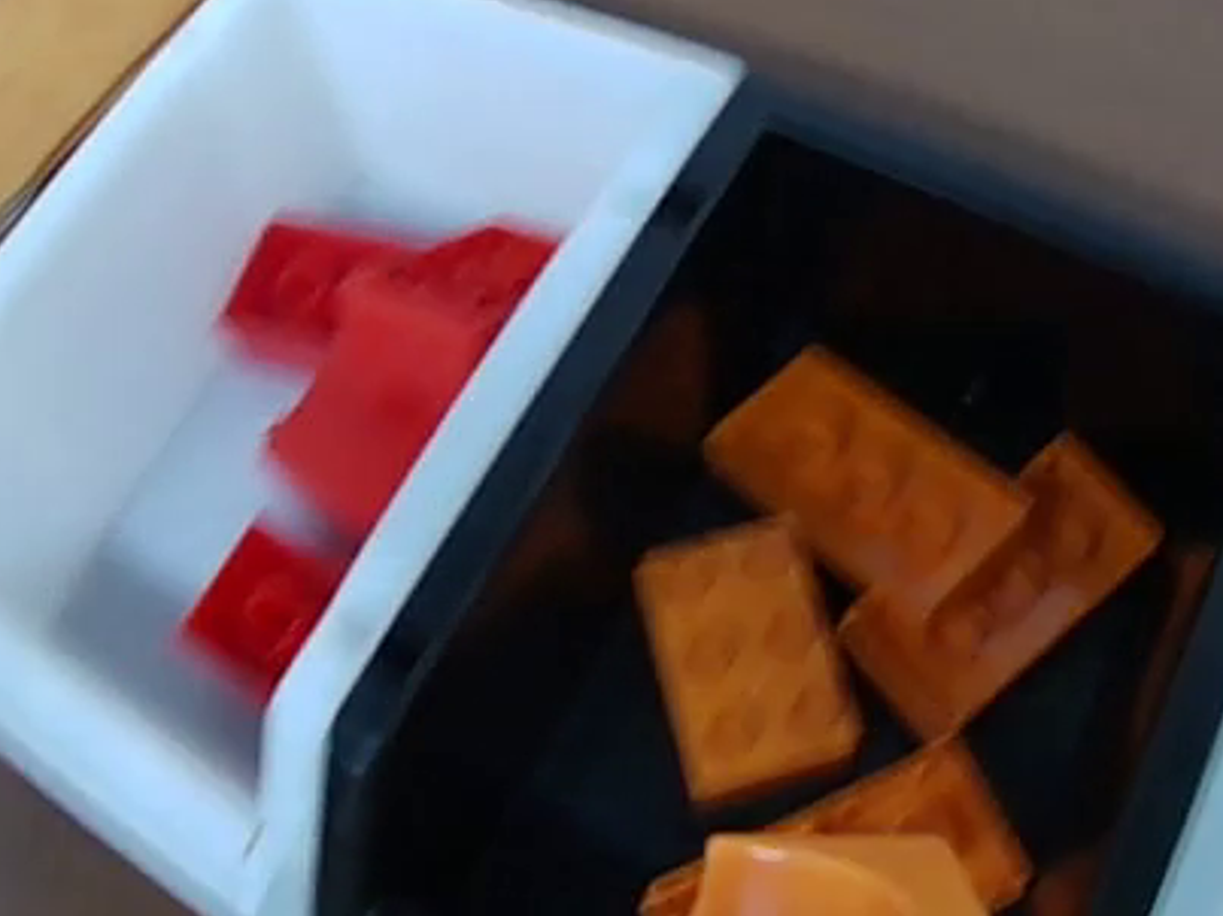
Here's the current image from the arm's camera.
max dimension of the orange lego at column 757, row 690 ... 5.0 centimeters
gripper opening for the orange lego at column 757, row 690 ... 3.3 centimeters
depth to the white bin at column 74, row 474 ... 26.1 centimeters
